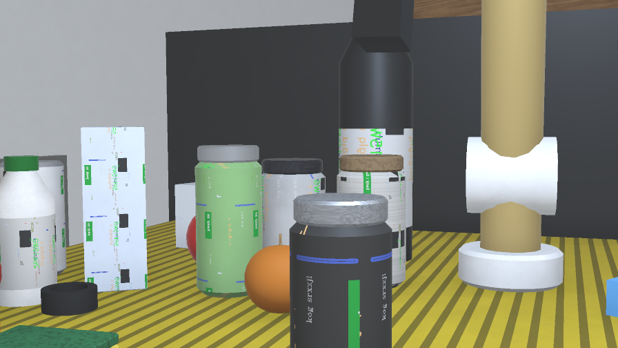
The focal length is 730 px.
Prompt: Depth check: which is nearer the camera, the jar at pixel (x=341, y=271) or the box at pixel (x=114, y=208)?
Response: Looks like the jar.

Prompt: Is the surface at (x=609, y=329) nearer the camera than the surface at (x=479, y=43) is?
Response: yes

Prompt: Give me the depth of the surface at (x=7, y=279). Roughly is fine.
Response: Roughly 25 inches from the viewpoint.

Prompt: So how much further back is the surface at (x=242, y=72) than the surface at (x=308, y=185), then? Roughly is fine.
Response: By about 15 inches.

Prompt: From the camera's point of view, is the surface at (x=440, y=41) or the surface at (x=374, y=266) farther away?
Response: I'd go with the surface at (x=440, y=41).

